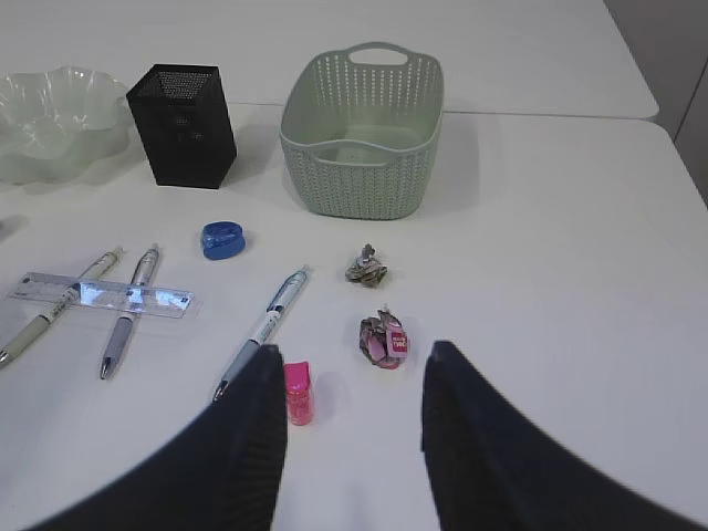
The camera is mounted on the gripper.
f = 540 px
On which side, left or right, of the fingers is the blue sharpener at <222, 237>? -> The blue sharpener at <222, 237>? left.
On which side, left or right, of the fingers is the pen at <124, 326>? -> Left!
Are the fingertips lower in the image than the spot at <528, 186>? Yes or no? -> Yes.
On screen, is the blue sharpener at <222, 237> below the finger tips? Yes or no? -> No.
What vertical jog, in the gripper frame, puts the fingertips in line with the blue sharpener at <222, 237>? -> You'd move 13.1 cm down.
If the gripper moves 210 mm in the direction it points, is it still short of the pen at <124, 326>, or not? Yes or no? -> Yes
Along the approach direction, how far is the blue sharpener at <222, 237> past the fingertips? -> Looks like 36.9 cm.
